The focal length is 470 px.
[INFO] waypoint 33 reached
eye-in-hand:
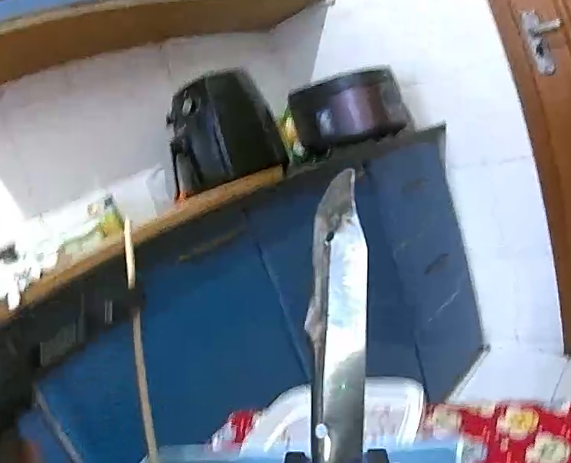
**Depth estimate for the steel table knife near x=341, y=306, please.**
13.0 cm

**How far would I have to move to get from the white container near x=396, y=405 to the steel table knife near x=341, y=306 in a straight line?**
24.9 cm

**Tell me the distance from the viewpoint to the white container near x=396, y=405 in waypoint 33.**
34.0 cm

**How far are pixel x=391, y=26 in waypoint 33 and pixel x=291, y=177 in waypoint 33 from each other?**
76.6 cm

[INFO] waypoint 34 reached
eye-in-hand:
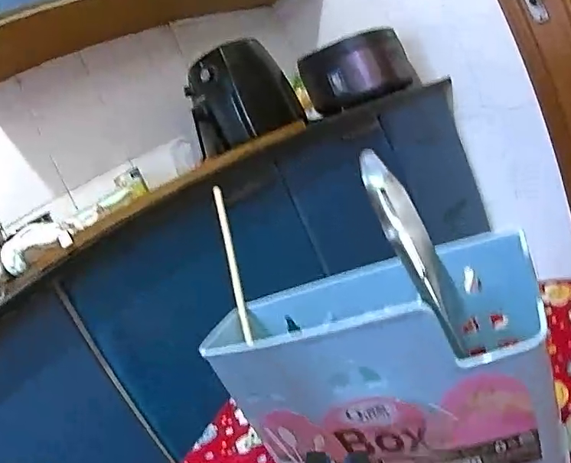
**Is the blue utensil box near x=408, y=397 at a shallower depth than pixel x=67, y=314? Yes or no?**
yes

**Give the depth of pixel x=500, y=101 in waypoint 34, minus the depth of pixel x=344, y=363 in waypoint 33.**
119.1 cm

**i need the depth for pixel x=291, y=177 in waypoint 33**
92.8 cm

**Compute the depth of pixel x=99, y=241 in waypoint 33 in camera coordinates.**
107.4 cm

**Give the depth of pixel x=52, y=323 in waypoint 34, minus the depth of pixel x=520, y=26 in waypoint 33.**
-46.3 cm

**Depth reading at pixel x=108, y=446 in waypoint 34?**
62.0 cm

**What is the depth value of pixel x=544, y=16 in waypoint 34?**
107.7 cm

